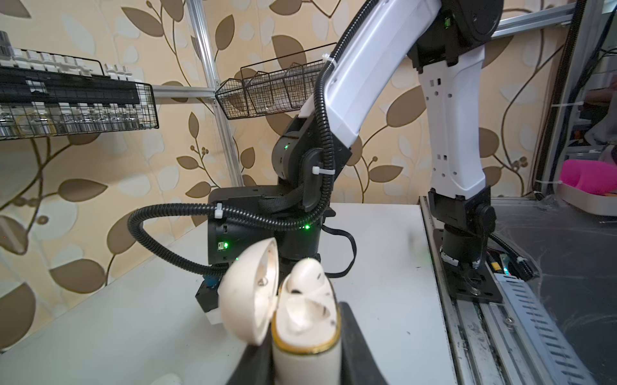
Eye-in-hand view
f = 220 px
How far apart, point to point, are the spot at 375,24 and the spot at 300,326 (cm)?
24.7 cm
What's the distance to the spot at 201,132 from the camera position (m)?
0.801 m
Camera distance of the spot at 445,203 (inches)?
14.1 in
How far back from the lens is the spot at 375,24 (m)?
0.208 m
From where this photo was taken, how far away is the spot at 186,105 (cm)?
74.9 cm
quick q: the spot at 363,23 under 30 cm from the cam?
yes
